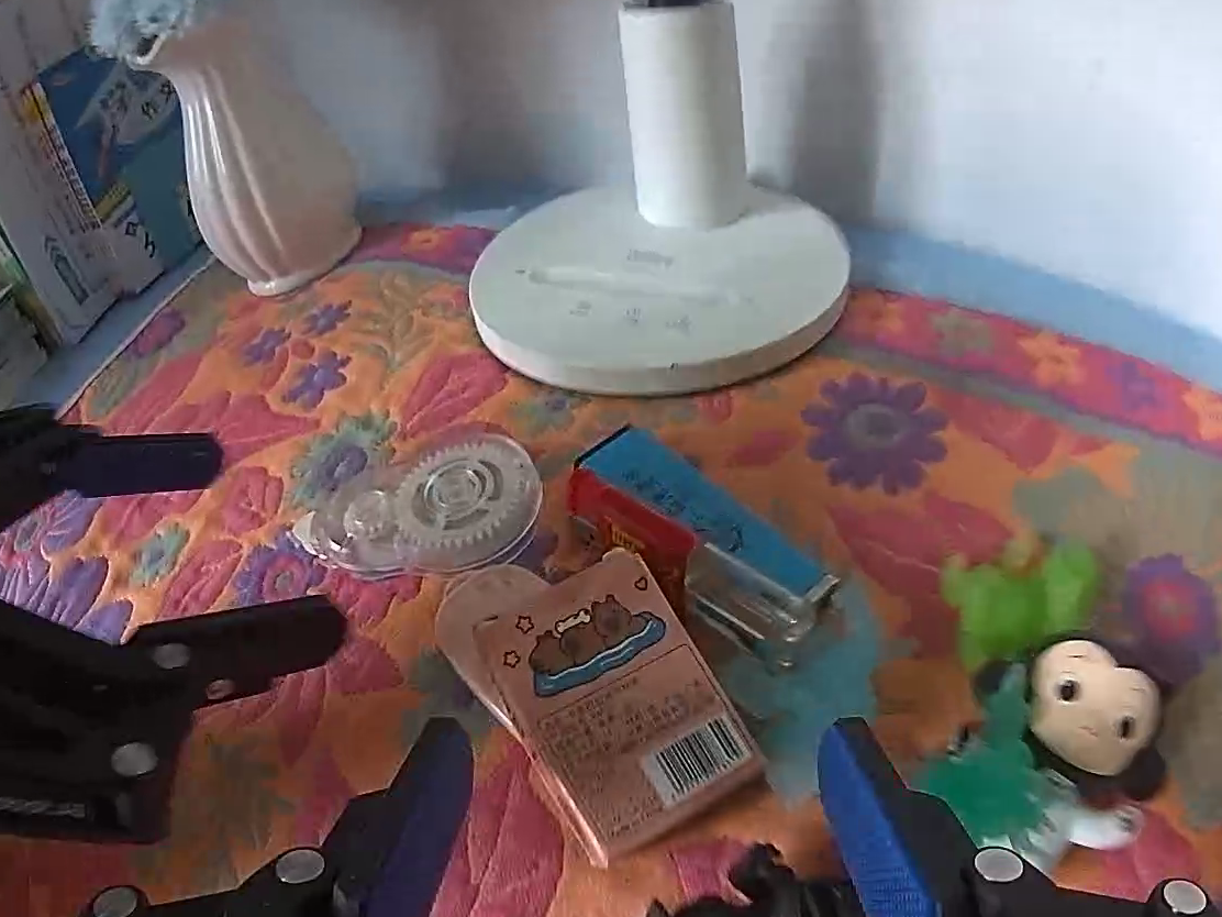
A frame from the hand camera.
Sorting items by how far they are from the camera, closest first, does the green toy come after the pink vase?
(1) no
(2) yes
1
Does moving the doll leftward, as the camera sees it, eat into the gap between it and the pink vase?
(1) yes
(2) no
1
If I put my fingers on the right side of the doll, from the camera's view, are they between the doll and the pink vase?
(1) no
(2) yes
1
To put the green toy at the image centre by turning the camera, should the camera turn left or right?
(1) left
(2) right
2
